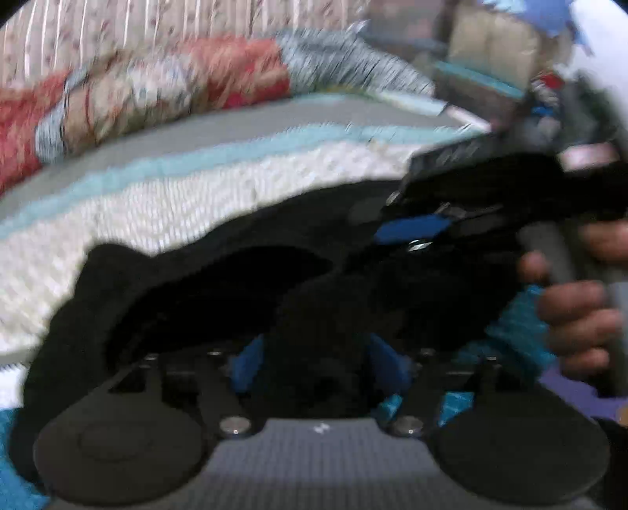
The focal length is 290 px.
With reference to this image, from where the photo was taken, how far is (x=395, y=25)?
91.4 cm

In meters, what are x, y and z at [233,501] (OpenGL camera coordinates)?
(-0.016, -0.042, -0.038)

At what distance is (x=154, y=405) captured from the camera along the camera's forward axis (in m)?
0.06

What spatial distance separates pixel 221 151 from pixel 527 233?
17.10 inches

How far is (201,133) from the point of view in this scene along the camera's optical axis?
19.19 inches

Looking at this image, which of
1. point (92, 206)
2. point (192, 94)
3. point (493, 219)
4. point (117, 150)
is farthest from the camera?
point (192, 94)

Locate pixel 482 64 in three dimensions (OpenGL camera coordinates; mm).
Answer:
(512, 651, -649)

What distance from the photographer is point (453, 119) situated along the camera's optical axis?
2.074 ft

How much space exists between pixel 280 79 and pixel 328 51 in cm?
21.0

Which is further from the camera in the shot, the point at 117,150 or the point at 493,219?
the point at 117,150

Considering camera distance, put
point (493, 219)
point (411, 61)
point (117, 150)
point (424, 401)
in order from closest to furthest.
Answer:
point (424, 401), point (493, 219), point (117, 150), point (411, 61)

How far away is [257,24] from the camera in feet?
3.06

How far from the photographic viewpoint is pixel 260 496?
4.0cm

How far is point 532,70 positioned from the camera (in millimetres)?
524

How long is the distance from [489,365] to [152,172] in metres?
0.46

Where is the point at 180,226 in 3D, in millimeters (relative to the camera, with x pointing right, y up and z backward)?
(-150, 46, -284)

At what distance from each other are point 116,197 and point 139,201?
5.0cm

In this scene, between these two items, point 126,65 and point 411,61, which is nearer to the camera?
point 126,65

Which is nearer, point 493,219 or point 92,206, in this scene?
point 493,219

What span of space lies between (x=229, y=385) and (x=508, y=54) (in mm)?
1019

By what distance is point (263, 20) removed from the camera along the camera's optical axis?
3.059 feet

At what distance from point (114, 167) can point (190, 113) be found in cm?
25.2

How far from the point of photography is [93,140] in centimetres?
43.8
